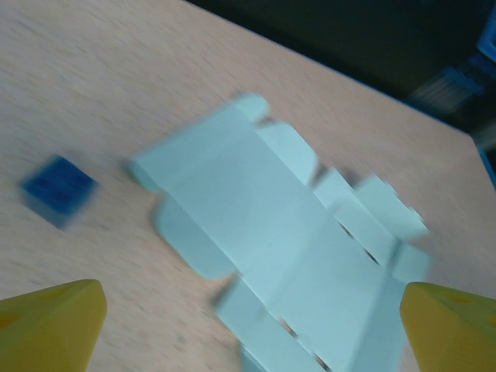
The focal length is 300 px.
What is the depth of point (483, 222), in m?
0.57
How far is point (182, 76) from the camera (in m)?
0.34
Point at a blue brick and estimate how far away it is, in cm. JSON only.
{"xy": [57, 191], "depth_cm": 19.5}
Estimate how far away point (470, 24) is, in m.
0.49
